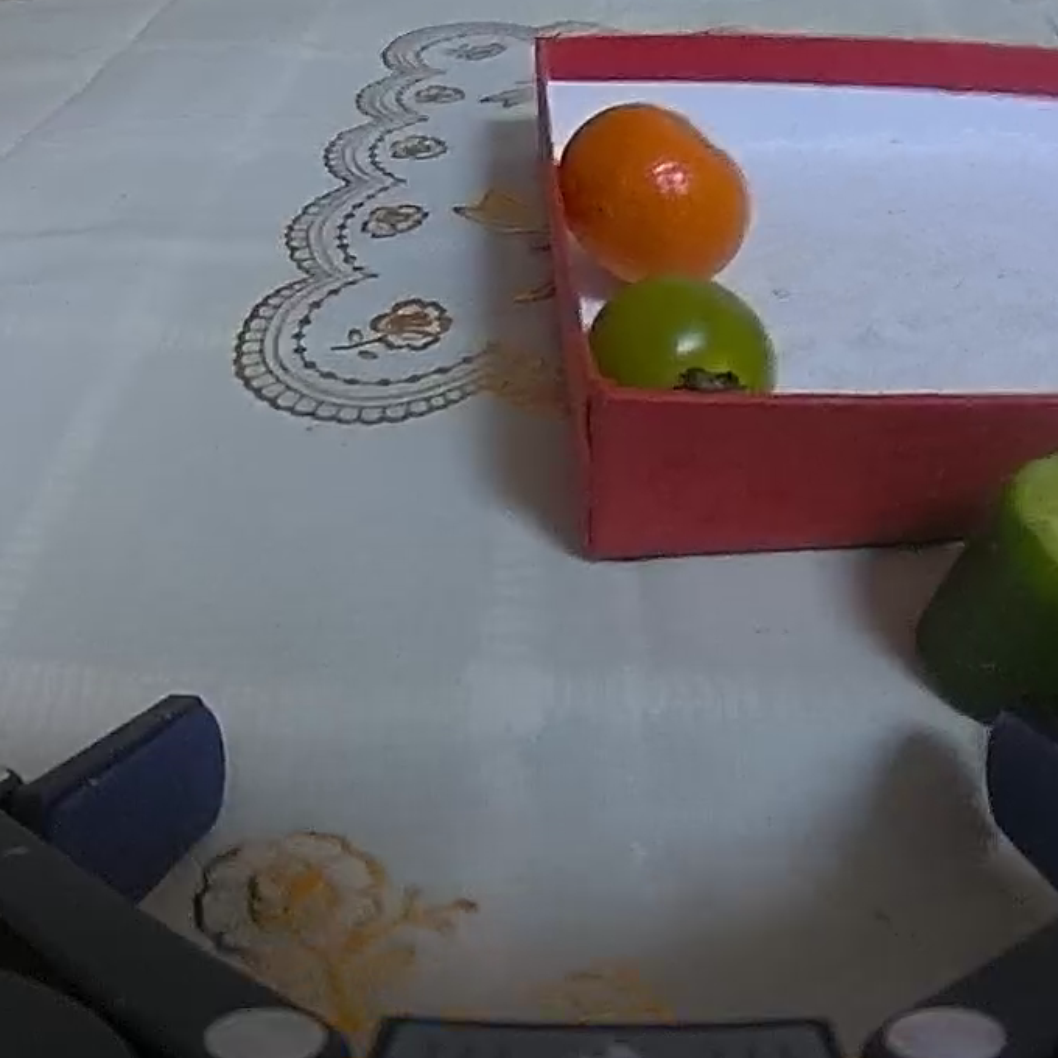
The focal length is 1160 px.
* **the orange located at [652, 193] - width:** 1.7 inches
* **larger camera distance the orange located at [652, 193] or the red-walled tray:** the red-walled tray
